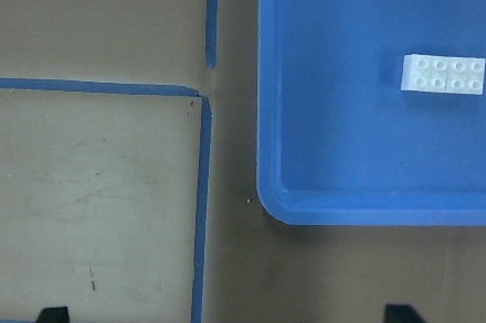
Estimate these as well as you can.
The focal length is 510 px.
### How wide do my fingers need to spread to hold the white block at (425, 73) in inches?
1.2 in

### Compute the real length of the white block at (425, 73). Use inches.
2.7 in

### I'd like the distance from the camera to the white block at (425, 73). Use inches.
17.8 in

